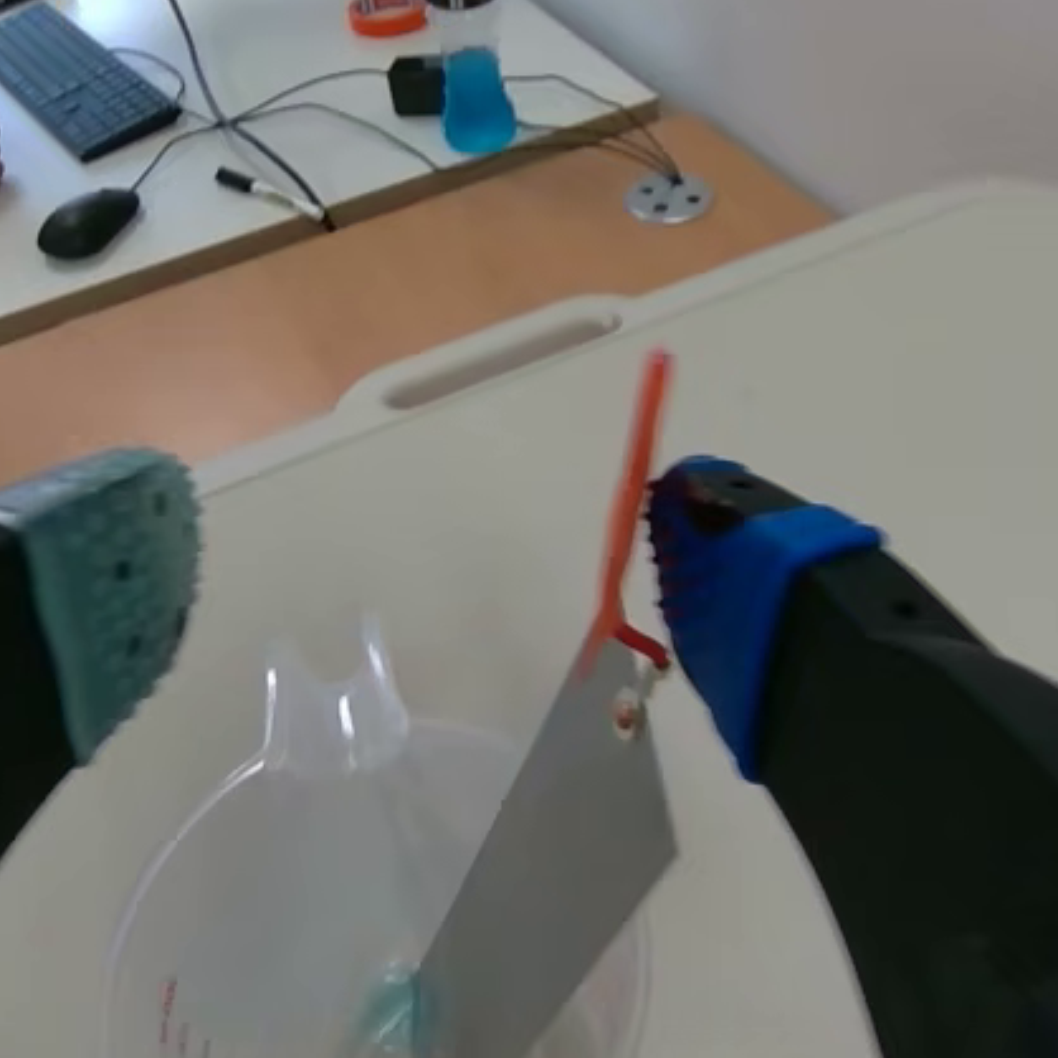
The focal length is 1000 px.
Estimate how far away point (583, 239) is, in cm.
80.9
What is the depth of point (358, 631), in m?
0.313
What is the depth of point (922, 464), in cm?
33.6
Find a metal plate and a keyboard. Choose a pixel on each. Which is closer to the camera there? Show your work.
Metal plate: pixel (661, 198), depth ≈ 83.4 cm
Keyboard: pixel (82, 94), depth ≈ 103.2 cm
Depths: 83.4 < 103.2
Closer: metal plate
